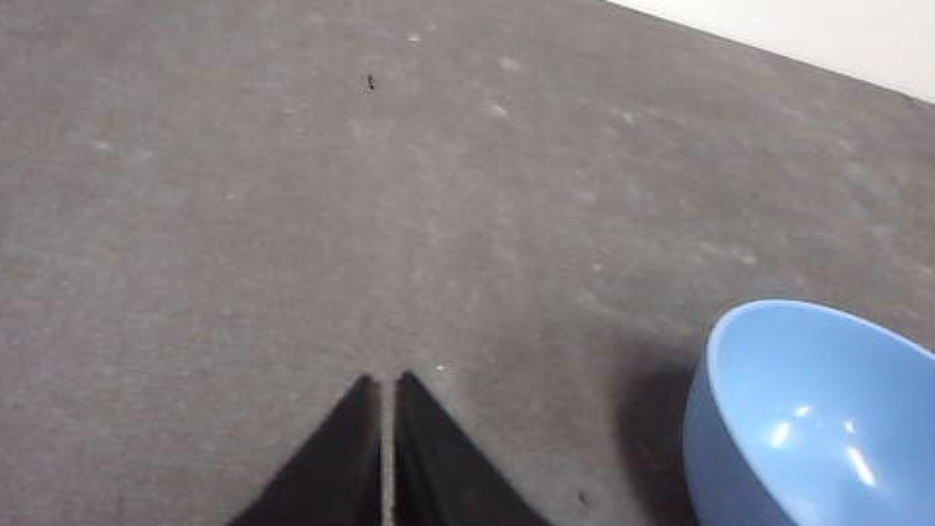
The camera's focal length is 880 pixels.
Q: How far does the blue bowl @ (842, 449) sit from the gripper fingertips?
A) 25.7 centimeters
B) 11.9 centimeters
C) 120.0 centimeters
D) 55.6 centimeters
A: A)
